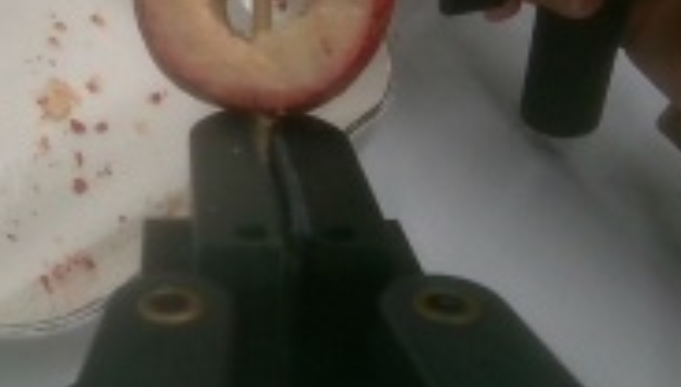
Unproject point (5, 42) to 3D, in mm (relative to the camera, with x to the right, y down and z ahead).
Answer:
(-70, -31, 159)

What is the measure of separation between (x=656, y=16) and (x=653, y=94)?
4.54 inches

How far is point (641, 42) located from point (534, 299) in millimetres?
79

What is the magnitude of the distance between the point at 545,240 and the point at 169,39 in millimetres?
183

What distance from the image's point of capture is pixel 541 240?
0.251m

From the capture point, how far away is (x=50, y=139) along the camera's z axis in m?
0.156

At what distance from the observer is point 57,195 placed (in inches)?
5.96

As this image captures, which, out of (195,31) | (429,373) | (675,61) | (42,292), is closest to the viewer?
(429,373)

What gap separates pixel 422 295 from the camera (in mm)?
74

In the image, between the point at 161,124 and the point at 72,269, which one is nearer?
the point at 72,269

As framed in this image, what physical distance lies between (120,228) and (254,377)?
8.9cm

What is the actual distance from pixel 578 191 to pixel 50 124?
179mm

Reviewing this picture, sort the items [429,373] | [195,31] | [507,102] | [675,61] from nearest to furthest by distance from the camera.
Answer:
[429,373] < [195,31] < [675,61] < [507,102]

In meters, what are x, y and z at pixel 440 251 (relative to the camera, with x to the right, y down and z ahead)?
(0.025, 0.015, 0.220)

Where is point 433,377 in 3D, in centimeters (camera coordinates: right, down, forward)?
(0.7, 1.4, 6.4)

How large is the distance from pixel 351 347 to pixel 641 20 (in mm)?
188

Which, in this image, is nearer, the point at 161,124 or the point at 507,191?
the point at 161,124

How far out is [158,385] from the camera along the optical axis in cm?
6.1

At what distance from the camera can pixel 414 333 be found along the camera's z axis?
6.9 centimetres

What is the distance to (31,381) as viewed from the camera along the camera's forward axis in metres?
0.135

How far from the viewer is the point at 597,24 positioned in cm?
23.0

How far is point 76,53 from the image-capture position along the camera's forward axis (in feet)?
0.556

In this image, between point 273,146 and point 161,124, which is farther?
point 161,124
